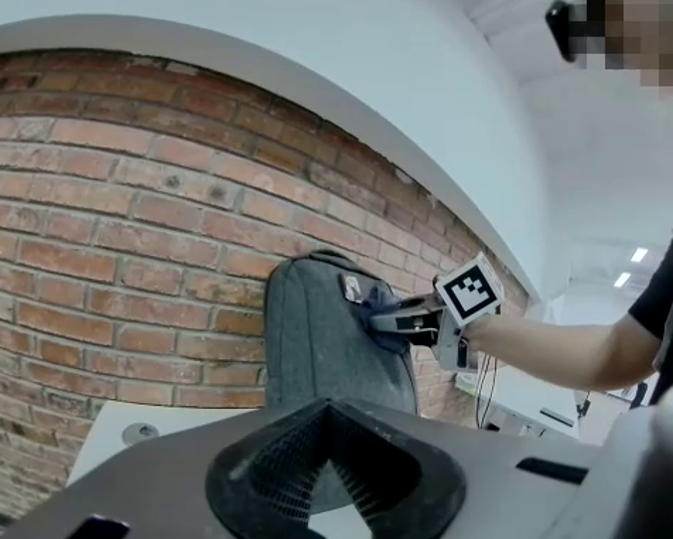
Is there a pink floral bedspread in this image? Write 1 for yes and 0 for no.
0
